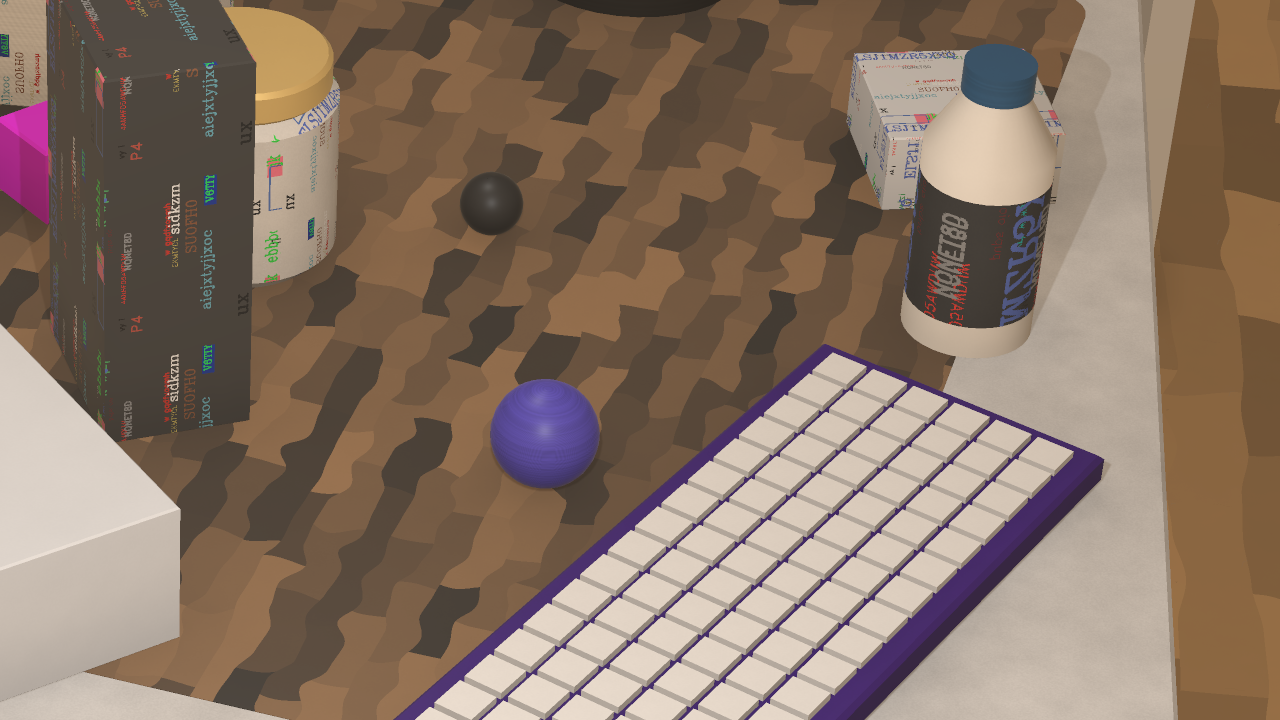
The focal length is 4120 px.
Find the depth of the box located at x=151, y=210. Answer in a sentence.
The camera is 1.56 meters from the box located at x=151, y=210.
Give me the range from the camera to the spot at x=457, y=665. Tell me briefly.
1.50 meters, roughly.
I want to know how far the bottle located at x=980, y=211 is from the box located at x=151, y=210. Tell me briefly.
Around 0.34 meters.
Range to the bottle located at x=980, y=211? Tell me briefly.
Roughly 1.67 meters.
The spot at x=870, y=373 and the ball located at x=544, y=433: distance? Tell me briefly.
Around 0.15 meters, point to point.
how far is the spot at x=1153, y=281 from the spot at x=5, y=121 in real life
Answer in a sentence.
The distance is about 0.49 meters.
